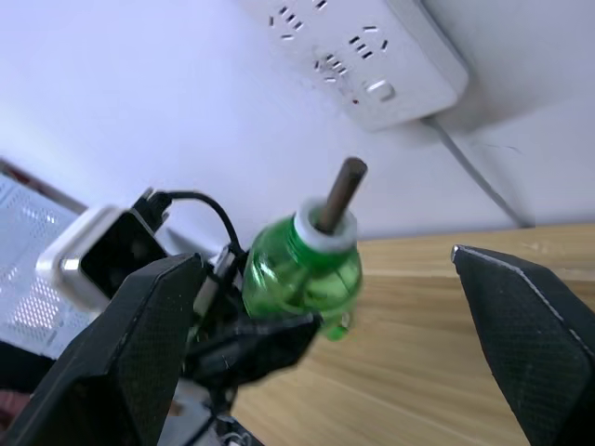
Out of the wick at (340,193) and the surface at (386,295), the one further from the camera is the surface at (386,295).
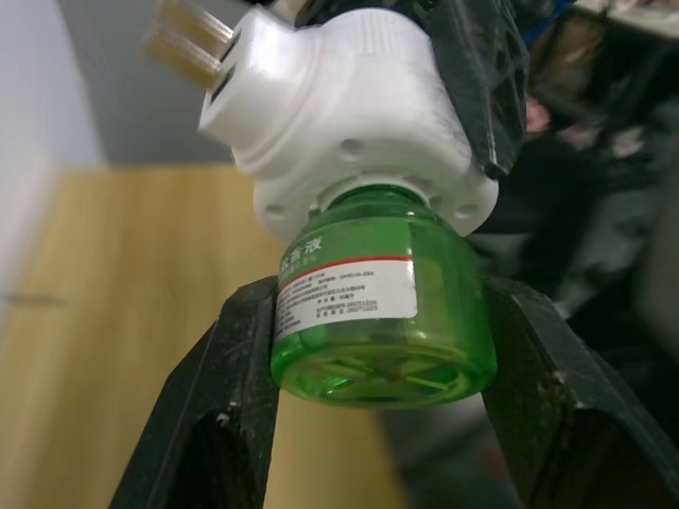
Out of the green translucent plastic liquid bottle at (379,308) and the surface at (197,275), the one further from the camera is the surface at (197,275).
